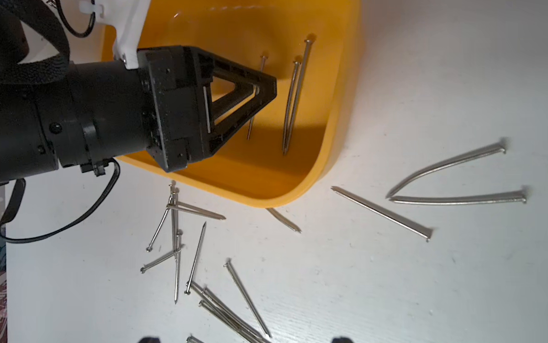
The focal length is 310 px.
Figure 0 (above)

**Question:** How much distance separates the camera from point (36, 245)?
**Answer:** 18.7 in.

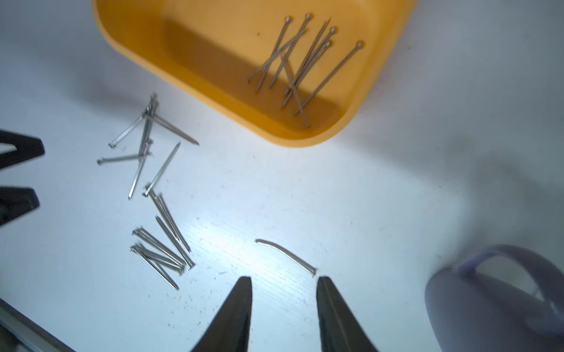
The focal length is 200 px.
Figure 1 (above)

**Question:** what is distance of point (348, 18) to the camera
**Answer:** 7.6 in.

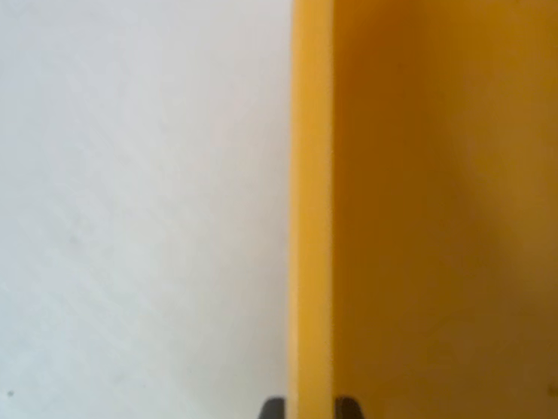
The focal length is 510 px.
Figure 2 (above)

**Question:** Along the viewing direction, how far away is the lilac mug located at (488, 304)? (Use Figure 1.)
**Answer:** 5.6 in.

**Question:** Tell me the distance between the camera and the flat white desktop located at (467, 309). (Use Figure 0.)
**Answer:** 8.4 in.

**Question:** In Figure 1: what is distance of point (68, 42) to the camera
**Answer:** 9.9 in.

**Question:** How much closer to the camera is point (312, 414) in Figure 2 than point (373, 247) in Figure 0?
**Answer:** 6.8 in.

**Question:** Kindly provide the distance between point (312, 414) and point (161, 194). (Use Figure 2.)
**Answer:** 3.2 in.

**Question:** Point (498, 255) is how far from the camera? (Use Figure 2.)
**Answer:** 5.5 in.

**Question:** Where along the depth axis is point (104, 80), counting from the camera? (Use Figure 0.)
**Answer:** 6.2 in.

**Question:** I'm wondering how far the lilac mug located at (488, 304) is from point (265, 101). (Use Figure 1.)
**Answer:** 9.4 in.

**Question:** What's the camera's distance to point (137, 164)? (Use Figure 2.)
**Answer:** 5.3 in.

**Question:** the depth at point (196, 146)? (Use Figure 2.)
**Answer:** 5.4 in.

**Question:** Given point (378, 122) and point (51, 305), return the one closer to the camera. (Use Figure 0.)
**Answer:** Point (378, 122).

